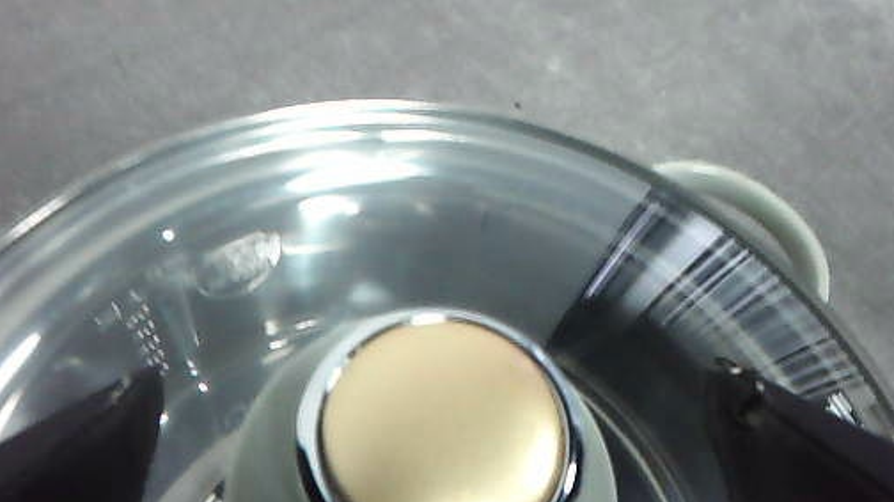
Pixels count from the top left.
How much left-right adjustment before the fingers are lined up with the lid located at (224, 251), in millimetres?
left 60
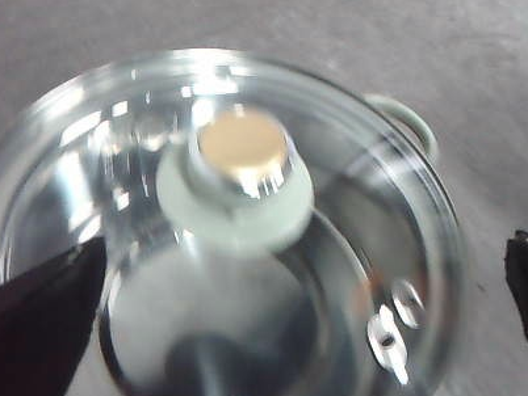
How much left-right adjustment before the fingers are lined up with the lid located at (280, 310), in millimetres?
left 20
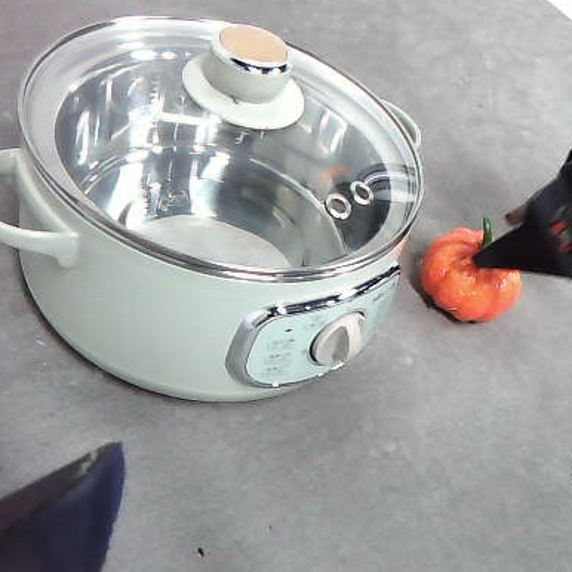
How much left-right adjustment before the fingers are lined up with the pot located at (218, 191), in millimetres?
left 104
